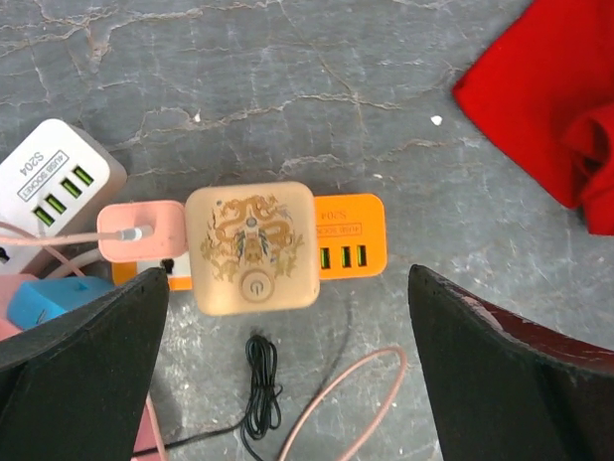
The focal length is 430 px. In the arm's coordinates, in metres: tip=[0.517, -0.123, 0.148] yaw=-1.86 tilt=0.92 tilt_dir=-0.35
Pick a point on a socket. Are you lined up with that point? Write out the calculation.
Socket: at (351, 248)
Spot straight below the gripper: (279, 269)
Error right in the image ≈ 0.045 m
Error up in the image ≈ 0.007 m
Image right, in the arm's axes = (cos(yaw), sin(yaw)) = (cos(-1.86), sin(-1.86)) = (-0.285, -0.958)
Image up, in the arm's axes = (-sin(yaw), cos(yaw)) = (0.958, -0.285)
Move = error right × image right + error up × image up = 0.045 × (-0.285, -0.958) + 0.007 × (0.958, -0.285) = (-0.006, -0.045) m
Goal = tip + move = (0.517, -0.123) + (-0.006, -0.045) = (0.511, -0.168) m
Length of the move = √((-0.006)² + (-0.045)²) = 0.045 m
Lined up (within 0.02 m)? 0.045 ≥ 0.02, so no
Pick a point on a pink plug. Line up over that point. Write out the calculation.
Pink plug: at (142, 232)
Spot straight below the gripper: (279, 269)
Error right in the image ≈ -0.062 m
Error up in the image ≈ 0.016 m
Image right, in the arm's axes = (cos(yaw), sin(yaw)) = (cos(-1.86), sin(-1.86)) = (-0.285, -0.958)
Image up, in the arm's axes = (-sin(yaw), cos(yaw)) = (0.958, -0.285)
Move = error right × image right + error up × image up = -0.062 × (-0.285, -0.958) + 0.016 × (0.958, -0.285) = (0.033, 0.055) m
Goal = tip + move = (0.517, -0.123) + (0.033, 0.055) = (0.550, -0.068) m
Length of the move = √(0.033² + 0.055²) = 0.064 m
Lined up to begin with (within 0.02 m)? 0.064 ≥ 0.02, so no
